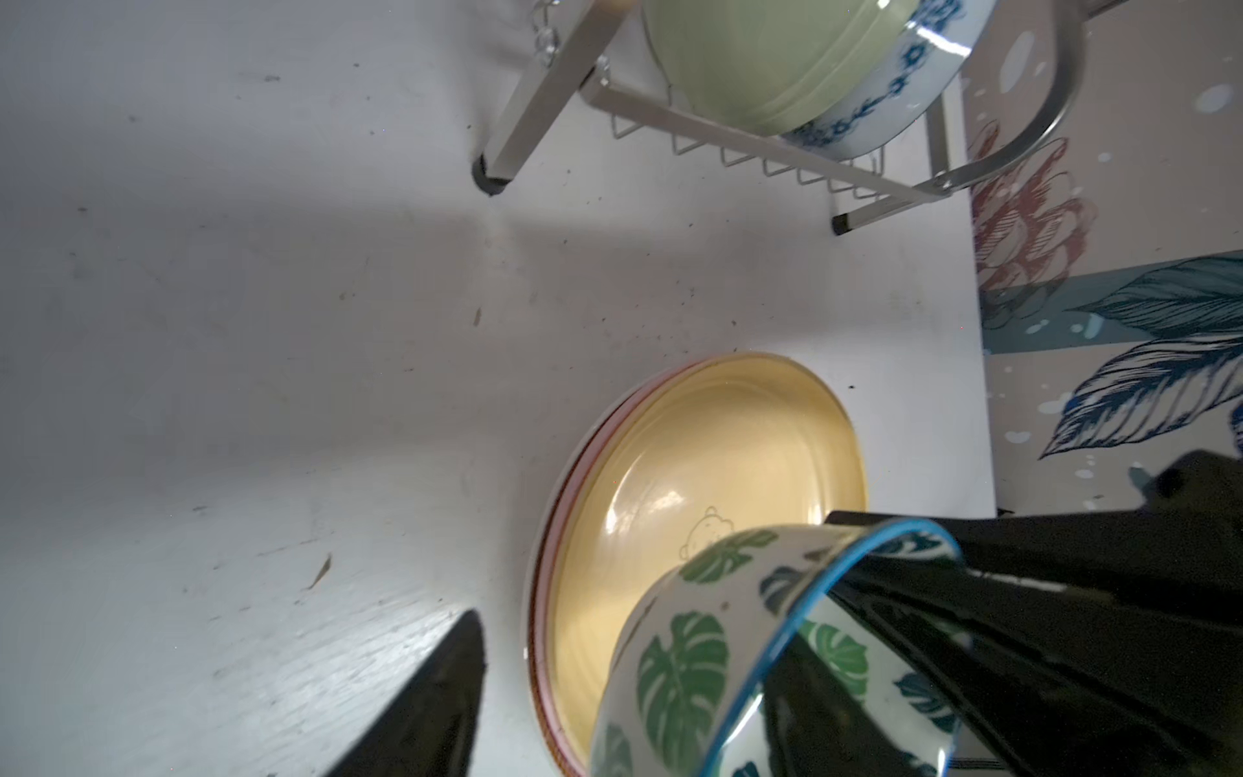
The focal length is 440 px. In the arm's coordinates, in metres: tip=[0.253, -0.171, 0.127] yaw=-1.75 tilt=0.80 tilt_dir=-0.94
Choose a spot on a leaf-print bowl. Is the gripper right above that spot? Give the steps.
Leaf-print bowl: at (709, 627)
Where the gripper would land: (615, 631)
Offset right in the image: about 0.003 m
Offset up in the image: about 0.009 m
Image right, in the arm's axes = (cos(yaw), sin(yaw)) = (cos(-1.75), sin(-1.75)) = (-0.178, -0.984)
Image up, in the arm's axes = (-sin(yaw), cos(yaw)) = (0.984, -0.178)
Move = offset right * image right + offset up * image up = 0.003 * (-0.178, -0.984) + 0.009 * (0.984, -0.178) = (0.008, -0.005) m
Target = tip + move = (0.253, -0.171) + (0.008, -0.005) = (0.261, -0.176) m
Distance to move = sqrt(0.008^2 + (-0.005)^2) = 0.009 m
Lined up (within 0.02 m)? 0.009 < 0.02, so yes
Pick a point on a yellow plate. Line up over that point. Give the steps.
Yellow plate: at (735, 451)
Where the gripper would land: (615, 631)
Offset right in the image: about 0.133 m
Offset up in the image: about 0.026 m
Image right, in the arm's axes = (cos(yaw), sin(yaw)) = (cos(-1.75), sin(-1.75)) = (-0.178, -0.984)
Image up, in the arm's axes = (-sin(yaw), cos(yaw)) = (0.984, -0.178)
Move = offset right * image right + offset up * image up = 0.133 * (-0.178, -0.984) + 0.026 * (0.984, -0.178) = (0.002, -0.136) m
Target = tip + move = (0.253, -0.171) + (0.002, -0.136) = (0.255, -0.307) m
Distance to move = sqrt(0.002^2 + (-0.136)^2) = 0.136 m
Lined up to begin with (within 0.02 m)? 0.136 >= 0.02, so no
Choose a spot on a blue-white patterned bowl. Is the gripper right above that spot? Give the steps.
Blue-white patterned bowl: at (913, 76)
Where the gripper would land: (615, 631)
Offset right in the image: about 0.145 m
Offset up in the image: about 0.176 m
Image right, in the arm's axes = (cos(yaw), sin(yaw)) = (cos(-1.75), sin(-1.75)) = (-0.178, -0.984)
Image up, in the arm's axes = (-sin(yaw), cos(yaw)) = (0.984, -0.178)
Move = offset right * image right + offset up * image up = 0.145 * (-0.178, -0.984) + 0.176 * (0.984, -0.178) = (0.147, -0.174) m
Target = tip + move = (0.253, -0.171) + (0.147, -0.174) = (0.400, -0.345) m
Distance to move = sqrt(0.147^2 + (-0.174)^2) = 0.228 m
Lined up (within 0.02 m)? 0.228 >= 0.02, so no
